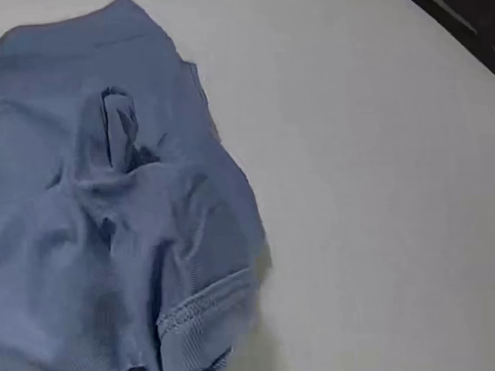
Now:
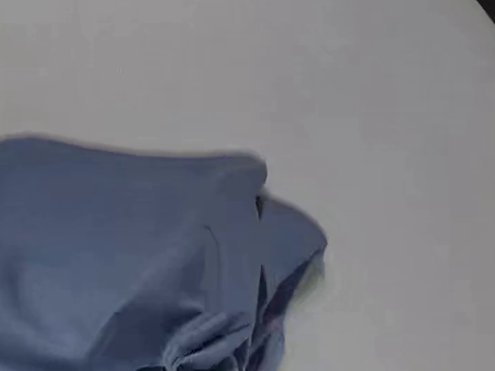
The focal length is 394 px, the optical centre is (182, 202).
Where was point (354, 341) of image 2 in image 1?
[362, 321]
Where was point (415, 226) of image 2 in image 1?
[390, 201]
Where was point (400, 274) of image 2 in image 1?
[388, 248]
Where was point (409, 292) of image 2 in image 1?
[402, 262]
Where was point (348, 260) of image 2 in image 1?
[335, 247]
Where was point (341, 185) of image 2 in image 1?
[309, 181]
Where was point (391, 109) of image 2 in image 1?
[340, 103]
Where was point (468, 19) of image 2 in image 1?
[393, 9]
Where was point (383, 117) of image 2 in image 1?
[334, 112]
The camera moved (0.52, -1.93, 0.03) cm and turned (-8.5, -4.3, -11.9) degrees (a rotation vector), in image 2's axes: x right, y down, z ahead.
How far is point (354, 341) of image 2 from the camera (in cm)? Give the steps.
In image 1: (362, 321)
Lens distortion: too large to triangulate
Estimated depth ~ 18.6 cm
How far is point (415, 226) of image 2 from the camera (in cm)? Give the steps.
In image 1: (390, 201)
Lens distortion: too large to triangulate
Estimated depth ~ 21.8 cm
